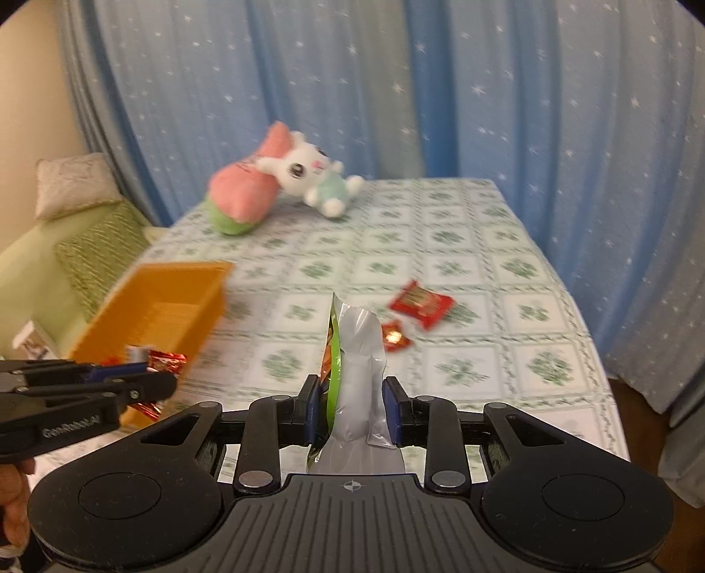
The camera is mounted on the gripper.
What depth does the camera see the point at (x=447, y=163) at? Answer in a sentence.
In camera coordinates, the point at (x=447, y=163) has a depth of 0.765 metres.
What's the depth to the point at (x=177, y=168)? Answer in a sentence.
Seen from the camera, the point at (x=177, y=168) lies at a depth of 1.143 metres.
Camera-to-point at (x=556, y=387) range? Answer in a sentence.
The distance from the camera to the point at (x=556, y=387) comes out to 0.289 metres.
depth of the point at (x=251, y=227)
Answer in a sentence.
From the lens, the point at (x=251, y=227) is about 0.631 metres away.
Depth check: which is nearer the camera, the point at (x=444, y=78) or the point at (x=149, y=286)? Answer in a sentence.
When the point at (x=444, y=78) and the point at (x=149, y=286) are compared by distance to the camera, the closer is the point at (x=149, y=286).
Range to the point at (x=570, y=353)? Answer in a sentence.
The estimated depth of the point at (x=570, y=353) from the camera is 0.315 metres.
